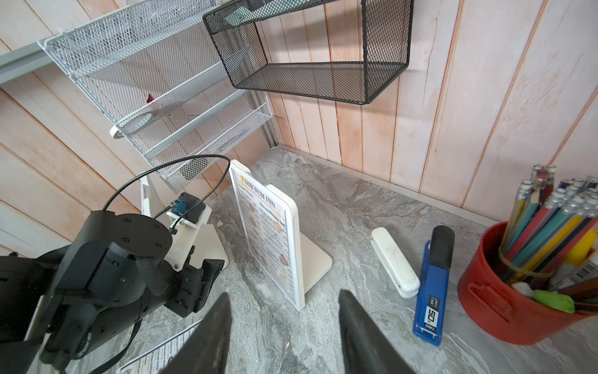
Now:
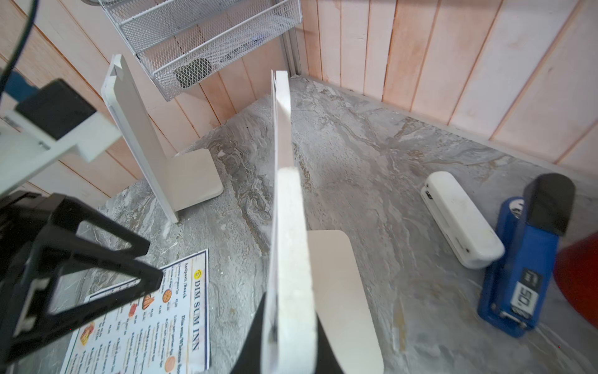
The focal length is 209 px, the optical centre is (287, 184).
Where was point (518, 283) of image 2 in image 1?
[427, 307]
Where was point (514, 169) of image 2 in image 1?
[432, 216]
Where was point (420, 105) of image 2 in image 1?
[368, 168]
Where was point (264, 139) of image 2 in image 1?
hidden
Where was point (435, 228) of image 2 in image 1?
[383, 270]
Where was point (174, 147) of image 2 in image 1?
hidden
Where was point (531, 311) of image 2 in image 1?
[435, 325]
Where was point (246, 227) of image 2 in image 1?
[245, 287]
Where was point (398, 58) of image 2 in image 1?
[345, 137]
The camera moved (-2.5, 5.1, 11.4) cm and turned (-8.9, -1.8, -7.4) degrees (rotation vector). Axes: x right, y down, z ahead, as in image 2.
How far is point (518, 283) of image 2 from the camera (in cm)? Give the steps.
Same point in image 1: (427, 307)
Lens distortion: small, but non-square pixels can throw off triangulation
Estimated depth ≈ 18.4 cm
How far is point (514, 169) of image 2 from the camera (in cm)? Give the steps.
Same point in image 1: (432, 216)
Lens distortion: small
Corrected for the turn = (432, 216) rotated by (8.9, 1.8, 7.4) degrees = (436, 203)
Disparity in x = 436 - 514 = -78 px
Pixels from centre = 436 - 287 = 149 px
Depth = (focal length × move right - pixels from centre × move ahead) / disparity = (209 × (-2.5) - 149 × 11.4) / (-78) = (-522.5 - 1698.6) / (-78) = -2221.1 / (-78) = 28.5 cm
